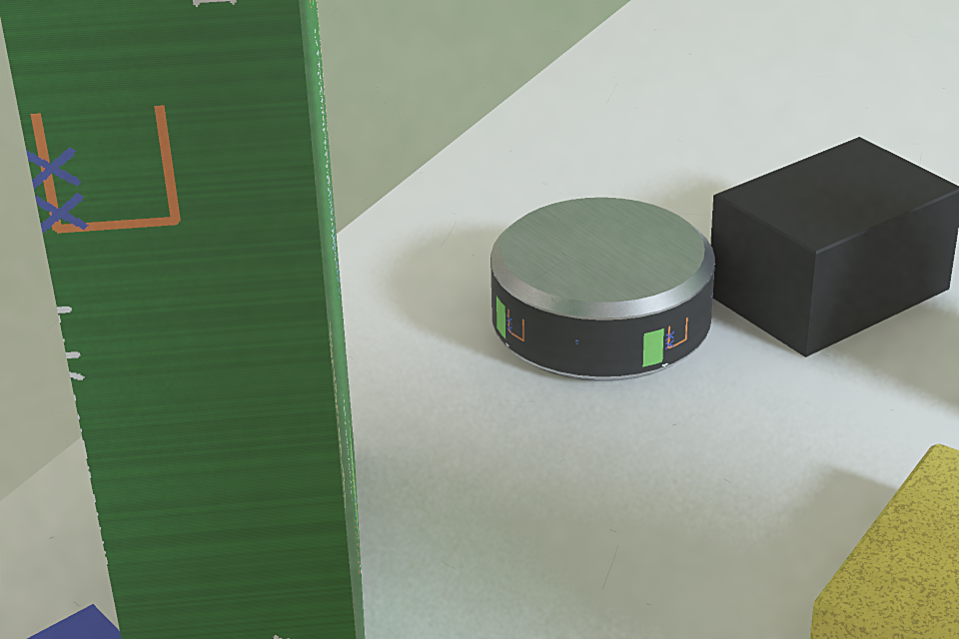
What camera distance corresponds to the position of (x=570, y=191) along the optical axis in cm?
74.7

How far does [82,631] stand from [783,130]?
443 mm

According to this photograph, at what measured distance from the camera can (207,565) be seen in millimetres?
363

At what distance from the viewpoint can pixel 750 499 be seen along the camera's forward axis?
56.8 centimetres

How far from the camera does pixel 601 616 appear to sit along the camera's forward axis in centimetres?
52.3

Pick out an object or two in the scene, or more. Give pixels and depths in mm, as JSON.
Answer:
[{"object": "can", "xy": [601, 289], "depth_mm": 614}]

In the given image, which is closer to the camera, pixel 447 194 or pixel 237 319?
pixel 237 319

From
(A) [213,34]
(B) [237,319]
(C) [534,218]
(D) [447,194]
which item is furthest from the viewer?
(D) [447,194]

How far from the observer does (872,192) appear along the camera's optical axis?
25.39 inches

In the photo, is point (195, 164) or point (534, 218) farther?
point (534, 218)

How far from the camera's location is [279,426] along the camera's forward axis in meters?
0.345

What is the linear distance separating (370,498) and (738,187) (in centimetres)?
19.3

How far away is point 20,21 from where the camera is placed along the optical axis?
29.2cm

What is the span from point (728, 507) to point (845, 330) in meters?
0.112

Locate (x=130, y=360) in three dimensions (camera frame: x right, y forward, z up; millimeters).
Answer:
(-69, 333, -8)

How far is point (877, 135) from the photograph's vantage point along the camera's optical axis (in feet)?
2.573

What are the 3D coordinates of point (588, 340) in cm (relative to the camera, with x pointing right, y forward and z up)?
(4.0, 61.2, -0.8)

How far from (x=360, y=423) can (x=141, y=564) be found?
0.817 feet
